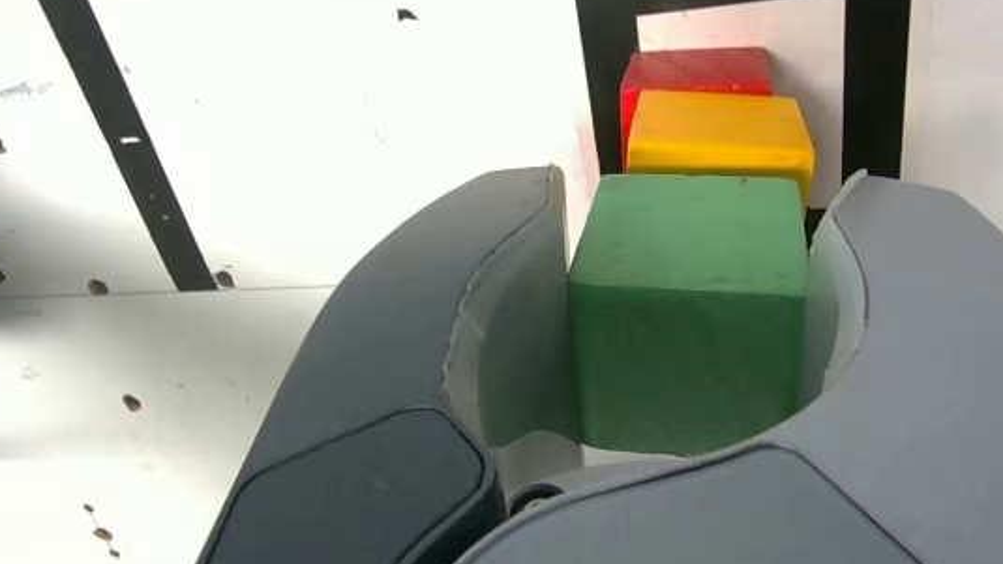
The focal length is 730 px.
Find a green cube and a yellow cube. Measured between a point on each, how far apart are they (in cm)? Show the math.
Green cube: pixel (726, 302), depth ≈ 11.6 cm
Yellow cube: pixel (688, 133), depth ≈ 16.3 cm
Difference across the image ≈ 3.4 cm
Depth difference = 16.3 - 11.6 = 4.7 cm
Distance = √(difference across the image² + depth difference²) = √(3.4² + 4.7²) = 5.8 cm
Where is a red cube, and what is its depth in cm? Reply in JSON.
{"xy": [739, 72], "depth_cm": 20.5}
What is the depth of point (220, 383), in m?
0.336
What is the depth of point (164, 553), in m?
0.413
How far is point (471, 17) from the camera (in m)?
0.234
